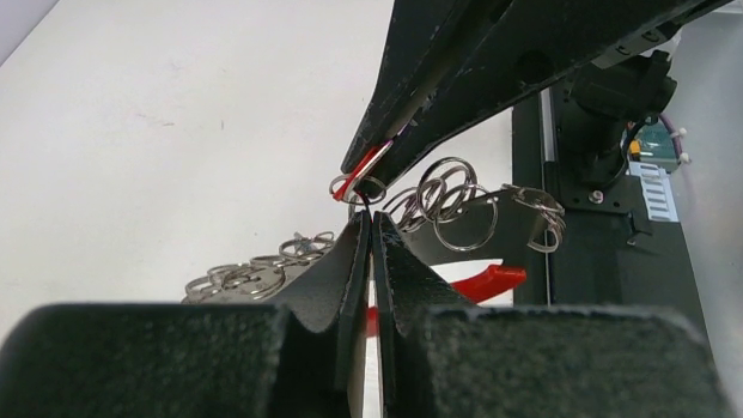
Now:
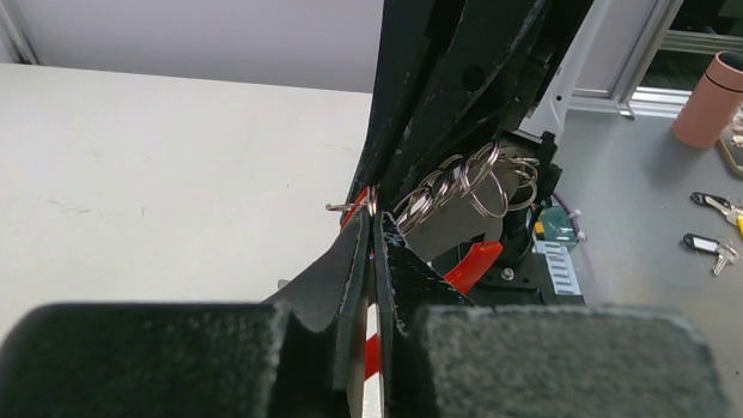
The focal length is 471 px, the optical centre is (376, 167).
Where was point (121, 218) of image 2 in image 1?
[203, 131]
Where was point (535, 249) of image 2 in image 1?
[629, 171]
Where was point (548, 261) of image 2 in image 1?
[643, 185]
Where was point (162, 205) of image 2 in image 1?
[240, 118]
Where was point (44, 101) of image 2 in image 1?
[124, 14]
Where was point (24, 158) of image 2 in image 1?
[111, 72]
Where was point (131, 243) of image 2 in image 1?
[213, 156]
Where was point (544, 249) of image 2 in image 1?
[640, 171]
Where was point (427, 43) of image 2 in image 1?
moved
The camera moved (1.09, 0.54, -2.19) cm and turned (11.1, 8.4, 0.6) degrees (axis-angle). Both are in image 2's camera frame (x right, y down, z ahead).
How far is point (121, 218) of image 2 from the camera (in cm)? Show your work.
Same point in image 1: (203, 131)
Lens distortion: small
Without the rotation = (203, 131) rotated by (-11.1, -8.4, -0.6) degrees = (118, 226)
Shift in y = 226 − 218 = 8 px, too small to triangulate
Depth ≈ 54.8 cm
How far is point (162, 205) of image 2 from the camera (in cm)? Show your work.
Same point in image 1: (240, 118)
Lens distortion: small
Without the rotation = (240, 118) rotated by (-11.1, -8.4, -0.6) degrees = (161, 211)
Shift in y = 211 − 205 = 6 px, too small to triangulate
Depth ≈ 56.8 cm
